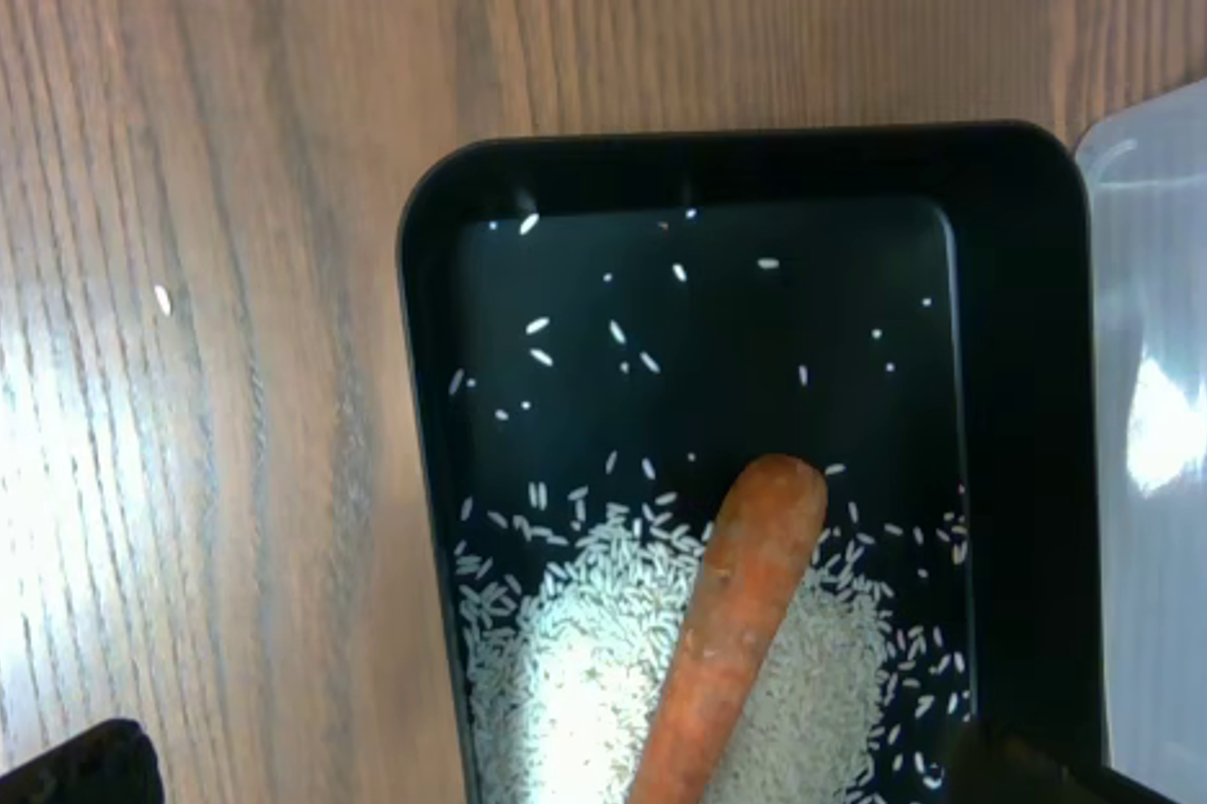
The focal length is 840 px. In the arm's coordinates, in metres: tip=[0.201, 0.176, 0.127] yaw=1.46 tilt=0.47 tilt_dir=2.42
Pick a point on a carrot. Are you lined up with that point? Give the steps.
Carrot: at (772, 519)
Spot straight below the gripper: (398, 549)
Gap right in the picture ≈ 0.094 m
Gap up in the picture ≈ 0.011 m
Picture right, in the arm's axes = (cos(yaw), sin(yaw)) = (cos(1.46), sin(1.46)) = (0.111, 0.994)
Picture up, in the arm's axes = (-sin(yaw), cos(yaw)) = (-0.994, 0.111)
Move = gap right × picture right + gap up × picture up = 0.094 × (0.111, 0.994) + 0.011 × (-0.994, 0.111) = (0.000, 0.095) m
Target = tip + move = (0.201, 0.176) + (0.000, 0.095) = (0.201, 0.271) m
Length of the move = √(0.000² + 0.095²) = 0.095 m
Lined up (within 0.02 m)? 0.095 ≥ 0.02, so no
